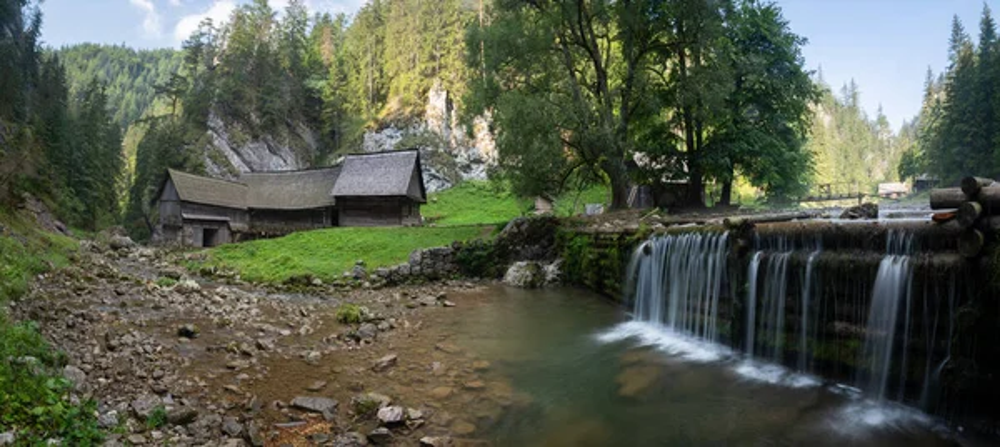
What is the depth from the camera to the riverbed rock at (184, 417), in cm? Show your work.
Edge pixels: (167, 420), (198, 411)
Physical size across the line of sight ≈ 35.1 cm
Size in the image = √((198 - 167)² + (420 - 411)²) = 32 px
Focal length ≈ 450 px
Distance from the camera = focal length × physical size / size in the image = 450 × 35.1 / 32 = 493.6 cm
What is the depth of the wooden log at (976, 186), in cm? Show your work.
Edge pixels: (966, 196), (991, 178)
Physical size across the line of sight ≈ 36.1 cm
Size in the image = √((991 - 966)² + (196 - 178)²) = 31 px
Distance from the camera = focal length × physical size / size in the image = 450 × 36.1 / 31 = 524.0 cm
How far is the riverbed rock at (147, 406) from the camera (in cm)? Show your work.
Edge pixels: (130, 406), (163, 406)
Physical size across the line of sight ≈ 36.3 cm
Size in the image = 163 - 130 = 33 px
Distance from the camera = focal length × physical size / size in the image = 450 × 36.3 / 33 = 495.0 cm
